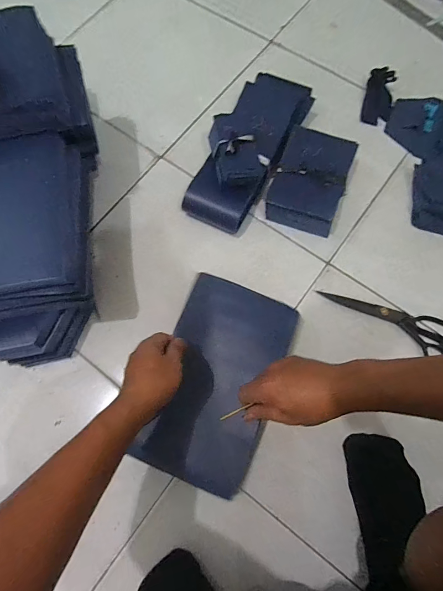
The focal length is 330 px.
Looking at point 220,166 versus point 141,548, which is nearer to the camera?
point 141,548

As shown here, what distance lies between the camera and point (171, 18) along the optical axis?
79.8 centimetres

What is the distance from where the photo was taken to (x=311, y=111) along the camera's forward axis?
2.316 ft

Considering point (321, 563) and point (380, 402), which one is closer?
point (380, 402)

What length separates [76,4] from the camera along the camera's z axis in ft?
2.773

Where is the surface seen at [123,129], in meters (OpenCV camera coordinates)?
(-0.208, -0.349, 0.696)

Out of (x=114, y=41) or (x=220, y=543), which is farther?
(x=114, y=41)

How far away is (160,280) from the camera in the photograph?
60.1cm

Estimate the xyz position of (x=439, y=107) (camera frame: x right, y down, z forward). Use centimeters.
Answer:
(44.8, -38.7, 71.1)

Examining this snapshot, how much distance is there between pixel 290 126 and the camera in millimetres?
657

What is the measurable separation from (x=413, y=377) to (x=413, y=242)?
39.5 cm

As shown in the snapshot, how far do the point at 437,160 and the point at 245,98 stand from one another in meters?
0.401

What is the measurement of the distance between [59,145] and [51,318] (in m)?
0.261

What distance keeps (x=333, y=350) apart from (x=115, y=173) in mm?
539

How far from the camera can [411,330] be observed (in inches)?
22.44

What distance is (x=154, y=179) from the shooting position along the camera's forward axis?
2.183ft

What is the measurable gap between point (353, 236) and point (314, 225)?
0.249ft

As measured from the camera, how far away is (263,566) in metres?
0.461

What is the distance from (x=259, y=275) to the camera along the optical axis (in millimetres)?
599

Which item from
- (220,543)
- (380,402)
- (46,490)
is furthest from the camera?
(220,543)

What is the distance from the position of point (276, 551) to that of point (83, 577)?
28.4 cm

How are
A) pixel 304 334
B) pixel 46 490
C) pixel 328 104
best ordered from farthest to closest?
pixel 328 104 → pixel 304 334 → pixel 46 490

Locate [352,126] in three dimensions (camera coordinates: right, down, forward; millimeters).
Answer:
(267, -345, 696)
